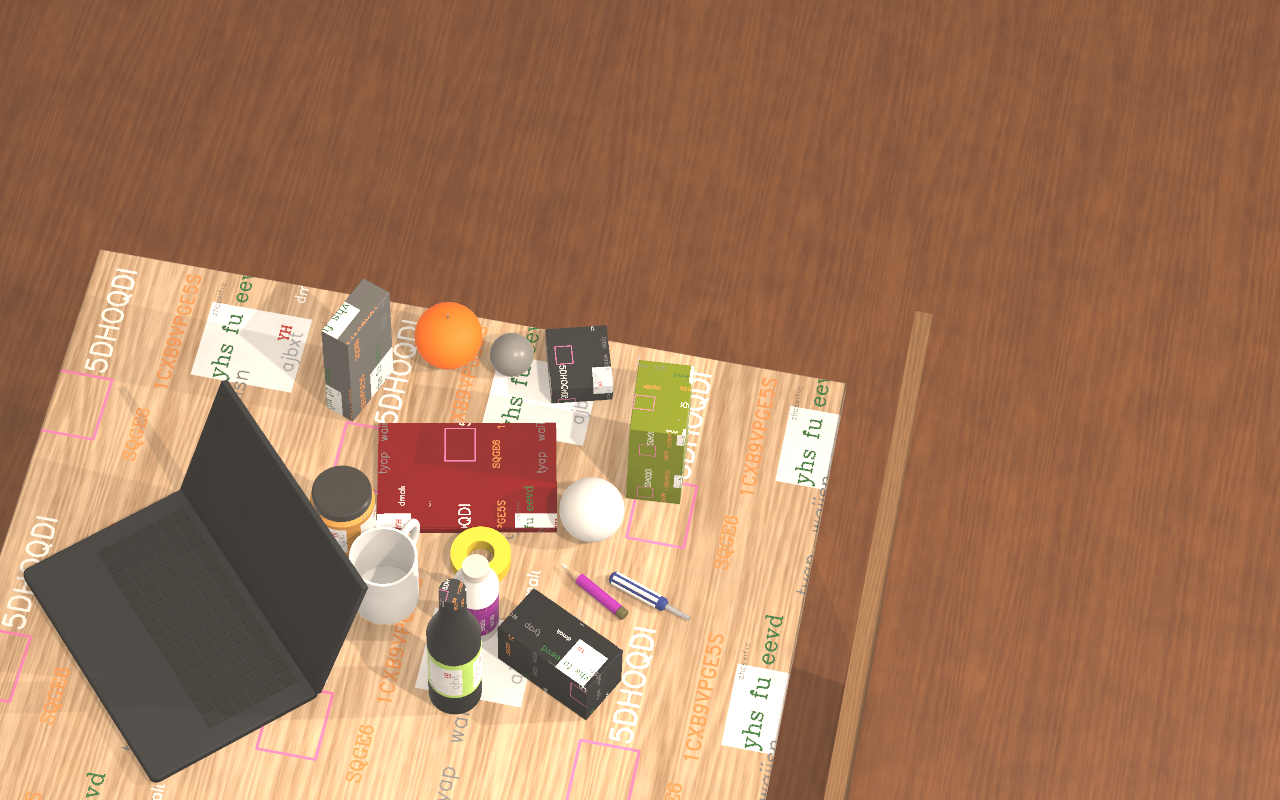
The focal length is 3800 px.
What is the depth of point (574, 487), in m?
4.334
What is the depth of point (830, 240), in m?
5.545
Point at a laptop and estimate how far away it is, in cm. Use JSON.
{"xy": [206, 600], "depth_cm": 430.5}
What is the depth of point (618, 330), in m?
5.452
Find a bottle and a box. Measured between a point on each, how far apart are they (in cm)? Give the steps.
Bottle: pixel (481, 593), depth ≈ 421.6 cm
Box: pixel (659, 431), depth ≈ 427.3 cm
Offset in the image plane ≈ 26.7 cm
Depth offset = 427.3 − 421.6 = 5.7 cm
Straight-line distance = √(offset in the image plane² + depth offset²) = √(26.7² + 5.7²) = 27.3 cm
